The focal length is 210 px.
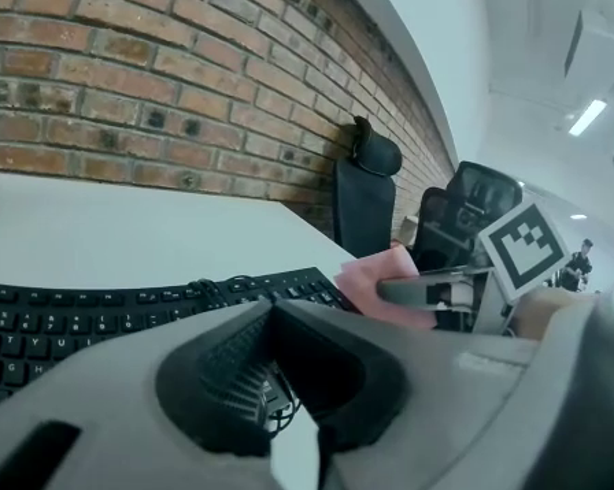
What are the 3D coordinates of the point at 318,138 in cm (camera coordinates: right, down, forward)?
(4.6, -33.4, 60.3)

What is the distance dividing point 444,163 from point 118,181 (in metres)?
2.50

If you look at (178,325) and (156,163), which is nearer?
(178,325)

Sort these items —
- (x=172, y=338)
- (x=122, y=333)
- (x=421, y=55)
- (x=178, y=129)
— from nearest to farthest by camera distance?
1. (x=172, y=338)
2. (x=122, y=333)
3. (x=178, y=129)
4. (x=421, y=55)

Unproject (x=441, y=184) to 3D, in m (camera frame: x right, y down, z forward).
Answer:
(1.545, -0.620, 2.128)

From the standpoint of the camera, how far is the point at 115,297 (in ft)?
0.40

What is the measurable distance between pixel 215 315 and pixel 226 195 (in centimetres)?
46.5

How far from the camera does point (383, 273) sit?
0.26 m

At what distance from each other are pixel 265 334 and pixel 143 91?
44.5 centimetres

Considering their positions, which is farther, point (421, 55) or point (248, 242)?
point (421, 55)

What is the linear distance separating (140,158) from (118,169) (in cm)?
5.1

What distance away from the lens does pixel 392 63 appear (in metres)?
0.65

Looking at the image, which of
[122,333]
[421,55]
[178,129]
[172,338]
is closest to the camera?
[172,338]

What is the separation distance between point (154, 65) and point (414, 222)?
6.436 ft

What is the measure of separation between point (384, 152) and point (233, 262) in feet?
2.12

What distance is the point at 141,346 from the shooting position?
0.181ft

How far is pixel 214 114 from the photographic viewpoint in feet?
1.17

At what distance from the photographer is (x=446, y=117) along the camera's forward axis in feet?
3.17

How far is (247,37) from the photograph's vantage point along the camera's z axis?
294mm

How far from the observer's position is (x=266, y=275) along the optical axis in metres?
0.24

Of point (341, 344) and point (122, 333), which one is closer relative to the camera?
point (341, 344)

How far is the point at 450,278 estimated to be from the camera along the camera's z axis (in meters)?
0.19

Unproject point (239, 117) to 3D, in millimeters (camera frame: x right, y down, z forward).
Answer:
(-150, -295, 397)
